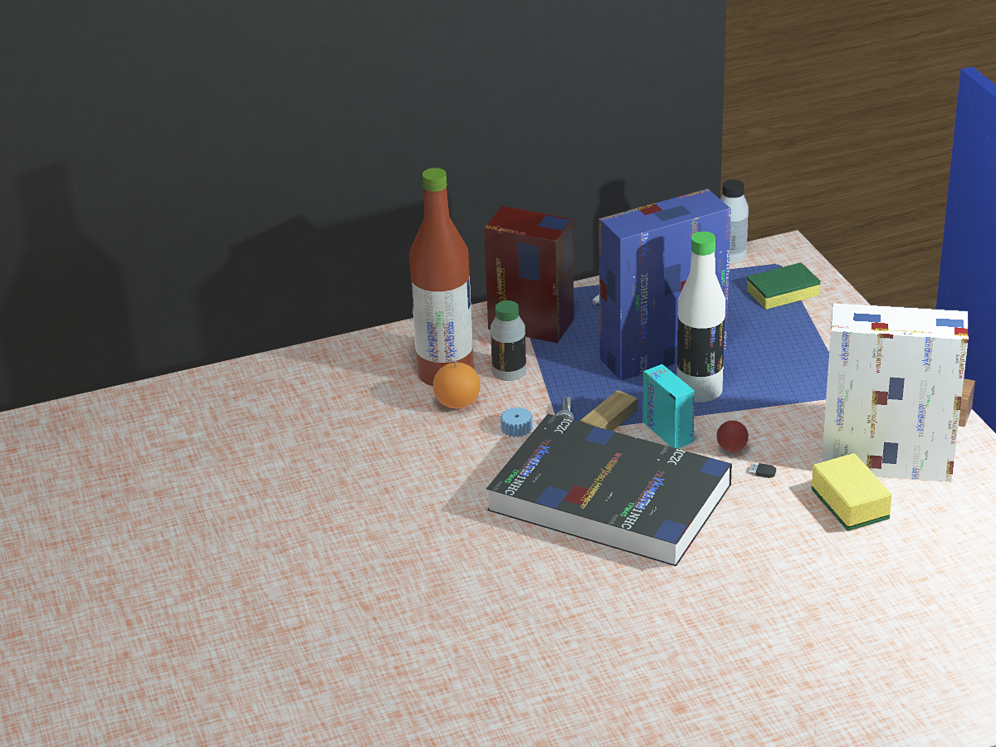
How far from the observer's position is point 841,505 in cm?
248.5

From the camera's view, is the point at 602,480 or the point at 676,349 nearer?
the point at 602,480

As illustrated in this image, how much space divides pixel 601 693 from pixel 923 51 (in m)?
3.429

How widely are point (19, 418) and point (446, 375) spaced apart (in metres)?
0.565

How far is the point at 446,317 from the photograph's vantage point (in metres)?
2.696

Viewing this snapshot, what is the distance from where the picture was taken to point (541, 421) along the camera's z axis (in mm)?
2632

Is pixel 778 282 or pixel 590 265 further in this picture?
pixel 590 265

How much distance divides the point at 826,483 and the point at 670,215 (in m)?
0.413

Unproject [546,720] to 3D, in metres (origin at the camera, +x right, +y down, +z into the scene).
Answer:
(0.052, 0.372, 2.242)

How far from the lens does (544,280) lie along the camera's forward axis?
2784 mm

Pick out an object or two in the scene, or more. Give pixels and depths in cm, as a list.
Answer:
- box (668, 407): 260.6 cm
- plug (763, 470): 257.8 cm

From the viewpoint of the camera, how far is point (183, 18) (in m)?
2.848

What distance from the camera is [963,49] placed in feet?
17.548

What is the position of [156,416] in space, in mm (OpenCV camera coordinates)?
(-446, 56, 2727)

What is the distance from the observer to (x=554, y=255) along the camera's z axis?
2755 mm

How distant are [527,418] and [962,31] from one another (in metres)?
3.151

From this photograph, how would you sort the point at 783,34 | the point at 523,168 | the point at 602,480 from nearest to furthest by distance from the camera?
the point at 602,480 → the point at 523,168 → the point at 783,34

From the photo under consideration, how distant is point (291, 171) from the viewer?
3034mm
